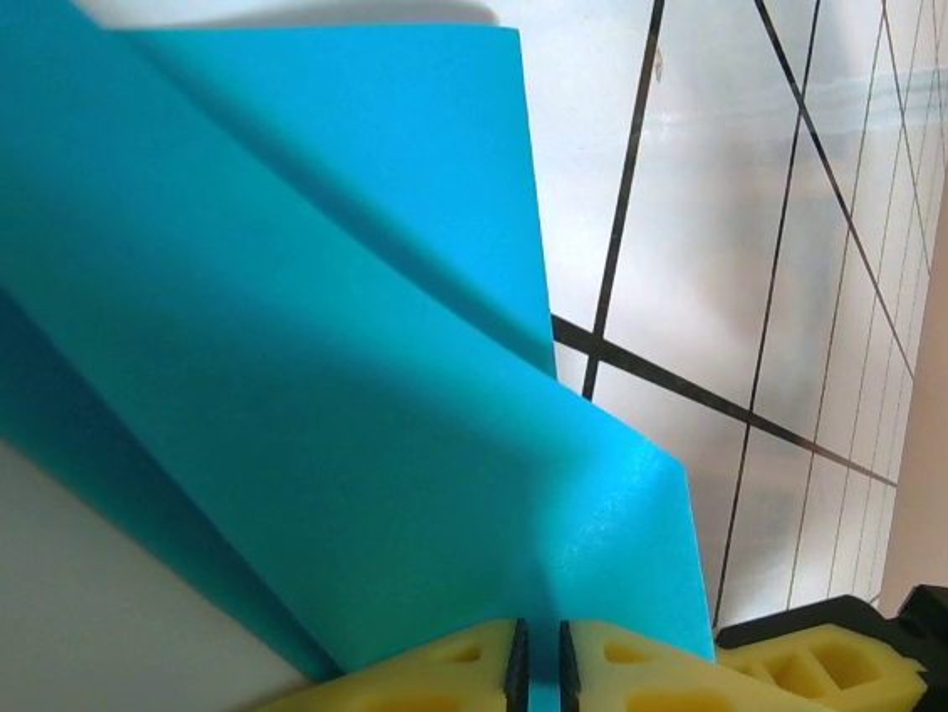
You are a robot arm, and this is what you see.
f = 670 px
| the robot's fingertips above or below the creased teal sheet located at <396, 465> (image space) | below |
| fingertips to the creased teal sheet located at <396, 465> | 38 mm |
